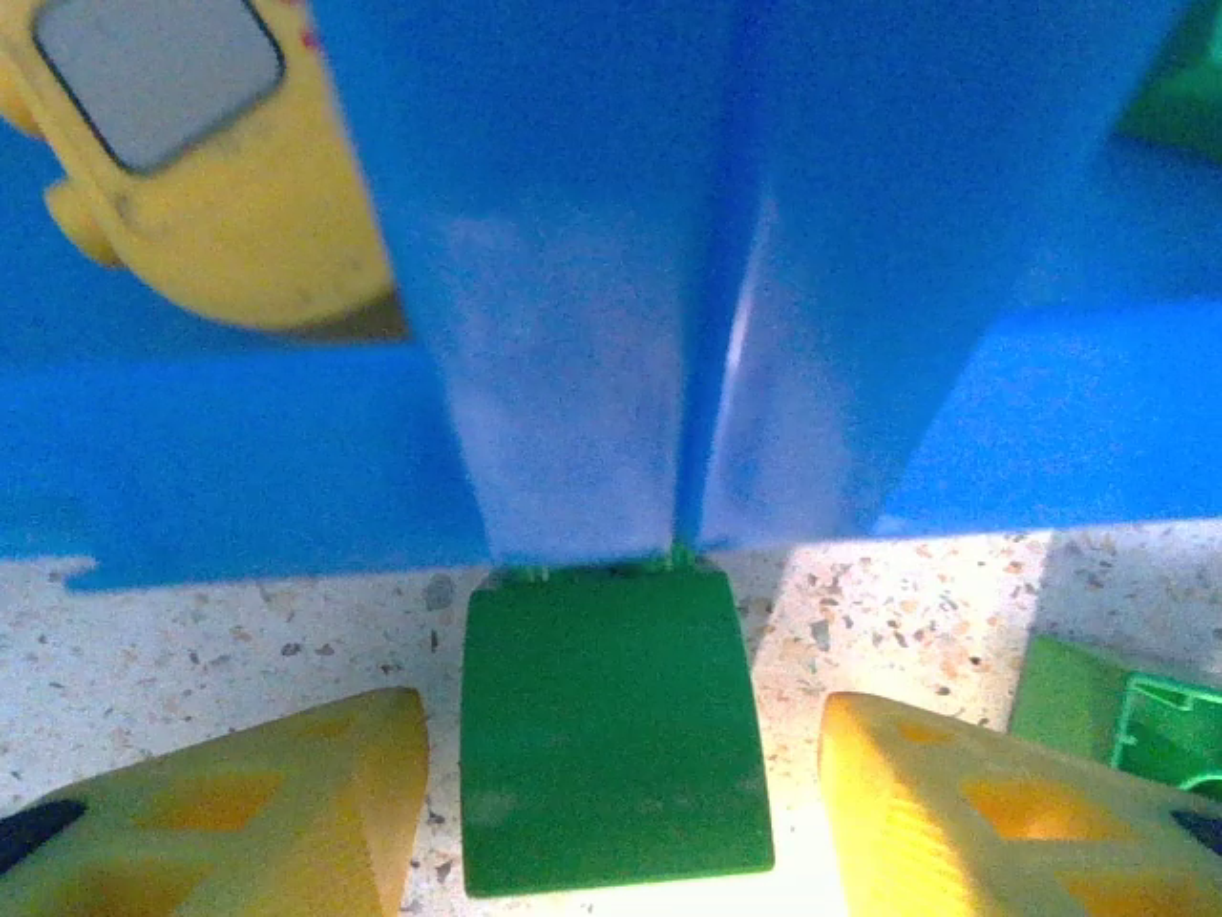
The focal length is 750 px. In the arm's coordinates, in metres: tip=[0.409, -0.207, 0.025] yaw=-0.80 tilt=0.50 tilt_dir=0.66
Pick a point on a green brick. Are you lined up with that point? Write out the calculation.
Green brick: at (615, 736)
Going straight down, the gripper lands at: (621, 730)
Gap right in the picture ≈ -0.001 m
Gap up in the picture ≈ 0.004 m
Picture right, in the arm's axes = (cos(yaw), sin(yaw)) = (cos(-0.80), sin(-0.80)) = (0.697, -0.717)
Picture up, in the arm's axes = (-sin(yaw), cos(yaw)) = (0.717, 0.697)
Move = gap right * picture right + gap up * picture up = -0.001 * (0.697, -0.717) + 0.004 * (0.717, 0.697) = (0.002, 0.004) m
New position = tip + move = (0.409, -0.207) + (0.002, 0.004) = (0.411, -0.203) m
Distance to move = sqrt(0.002^2 + 0.004^2) = 0.004 m
Lined up (within 0.02 m)? 0.004 < 0.02, so yes
